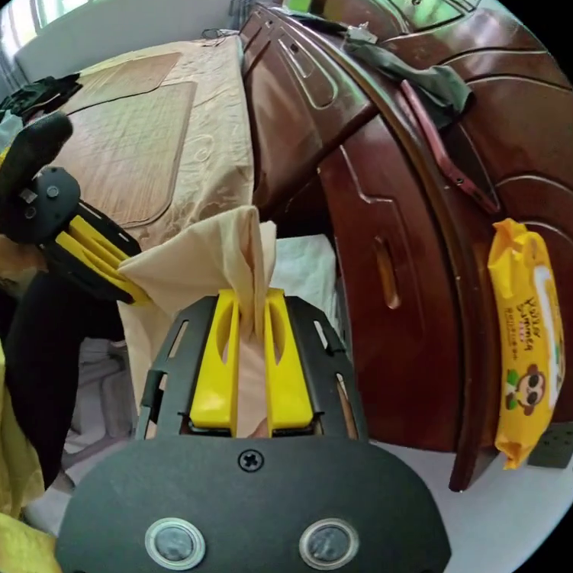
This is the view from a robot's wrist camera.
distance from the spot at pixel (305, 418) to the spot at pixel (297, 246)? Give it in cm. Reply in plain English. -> 37.2 centimeters or so.
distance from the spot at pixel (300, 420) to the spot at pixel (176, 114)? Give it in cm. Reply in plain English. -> 73.5 centimeters or so.
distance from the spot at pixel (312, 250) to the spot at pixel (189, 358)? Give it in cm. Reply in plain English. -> 36.8 centimeters or so.
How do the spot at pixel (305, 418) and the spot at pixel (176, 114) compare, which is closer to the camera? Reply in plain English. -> The spot at pixel (305, 418), by the look of it.
